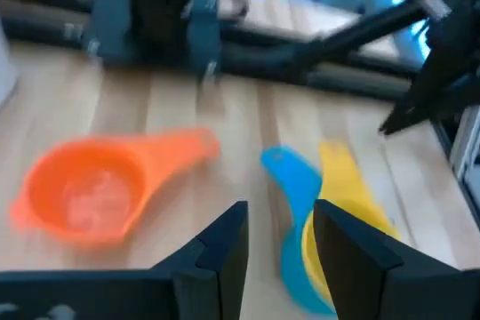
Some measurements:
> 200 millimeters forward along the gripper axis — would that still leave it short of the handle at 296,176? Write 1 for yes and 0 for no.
0
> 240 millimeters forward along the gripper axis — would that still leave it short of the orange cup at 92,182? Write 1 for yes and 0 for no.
0
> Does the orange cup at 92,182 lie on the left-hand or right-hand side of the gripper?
Left, no doubt.
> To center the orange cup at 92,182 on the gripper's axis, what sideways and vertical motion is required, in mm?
You'd move 133 millimeters left and 33 millimeters down.
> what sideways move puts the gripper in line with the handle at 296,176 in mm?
Maybe 22 millimeters right.
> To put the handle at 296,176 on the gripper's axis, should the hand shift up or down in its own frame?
Move the gripper down.
